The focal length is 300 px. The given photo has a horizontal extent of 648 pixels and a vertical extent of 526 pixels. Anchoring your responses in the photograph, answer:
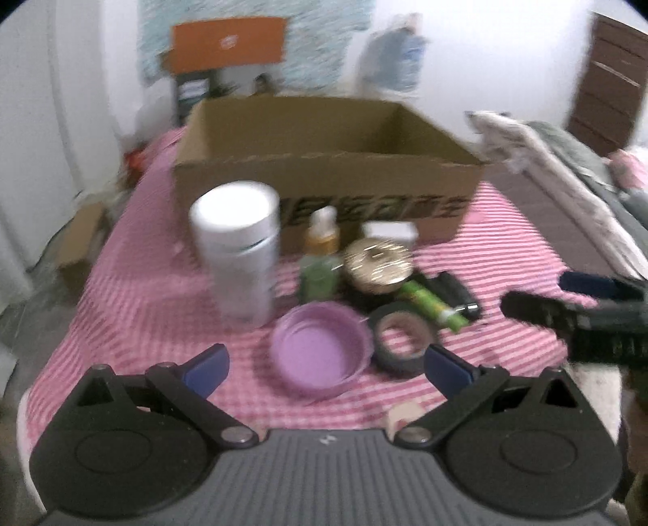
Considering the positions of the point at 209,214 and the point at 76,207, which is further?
the point at 76,207

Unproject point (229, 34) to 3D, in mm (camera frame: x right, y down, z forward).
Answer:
(-358, -885, 799)

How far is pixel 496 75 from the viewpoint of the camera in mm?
1682

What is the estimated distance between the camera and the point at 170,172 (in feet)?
1.265

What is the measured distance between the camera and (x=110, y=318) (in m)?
0.213

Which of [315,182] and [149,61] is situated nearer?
[315,182]

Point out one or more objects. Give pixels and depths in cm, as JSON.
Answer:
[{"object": "white bottle", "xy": [239, 247], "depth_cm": 17.5}, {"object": "gold-lidded jar", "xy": [379, 261], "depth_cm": 24.7}, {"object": "open cardboard box", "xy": [324, 170], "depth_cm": 23.6}, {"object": "purple lid", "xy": [320, 354], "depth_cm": 22.7}, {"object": "black tape roll", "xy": [403, 338], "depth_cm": 24.9}, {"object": "green tube", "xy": [433, 302], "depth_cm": 24.9}]

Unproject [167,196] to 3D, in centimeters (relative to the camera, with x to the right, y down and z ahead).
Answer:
(-20.7, -10.4, 34.5)

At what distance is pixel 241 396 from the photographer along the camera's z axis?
0.630 feet

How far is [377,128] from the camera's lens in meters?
0.428

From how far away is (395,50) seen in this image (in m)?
1.394

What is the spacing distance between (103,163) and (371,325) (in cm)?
151.5

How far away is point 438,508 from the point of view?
0.125 feet

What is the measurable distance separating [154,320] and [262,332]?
0.316 ft

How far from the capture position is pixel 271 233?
0.624 ft

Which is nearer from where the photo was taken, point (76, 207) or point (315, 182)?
point (315, 182)

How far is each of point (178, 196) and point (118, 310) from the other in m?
0.115

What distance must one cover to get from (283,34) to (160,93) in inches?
37.94
